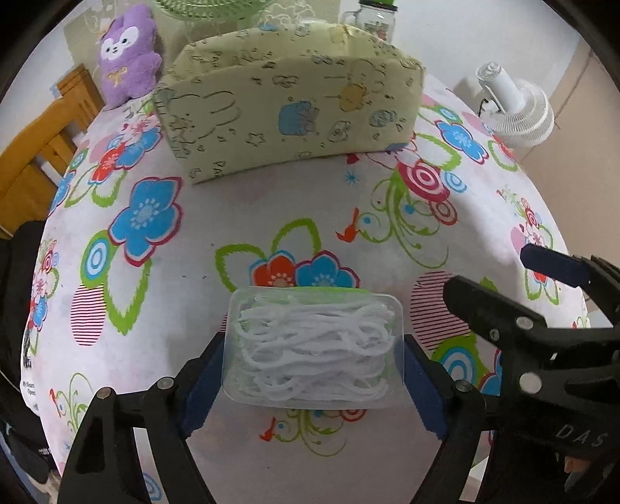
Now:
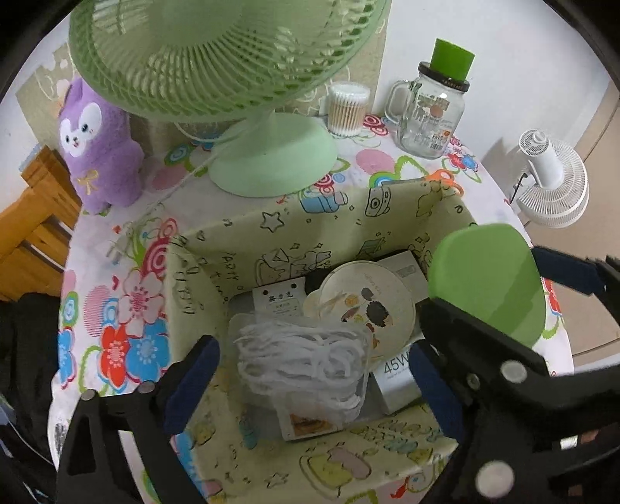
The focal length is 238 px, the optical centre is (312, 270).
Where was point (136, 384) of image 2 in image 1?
[119, 169]
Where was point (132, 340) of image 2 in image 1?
[128, 146]
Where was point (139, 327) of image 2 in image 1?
[137, 138]
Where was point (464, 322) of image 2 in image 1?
on the gripper
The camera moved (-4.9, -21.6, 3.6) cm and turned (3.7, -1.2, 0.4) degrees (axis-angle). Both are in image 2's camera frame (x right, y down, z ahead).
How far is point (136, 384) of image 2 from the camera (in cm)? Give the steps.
In image 1: (119, 169)
Lens distortion: too large to triangulate
Depth ≈ 16.6 cm
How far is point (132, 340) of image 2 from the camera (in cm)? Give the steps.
In image 1: (128, 146)
Lens distortion: too large to triangulate
Depth ≈ 18.4 cm
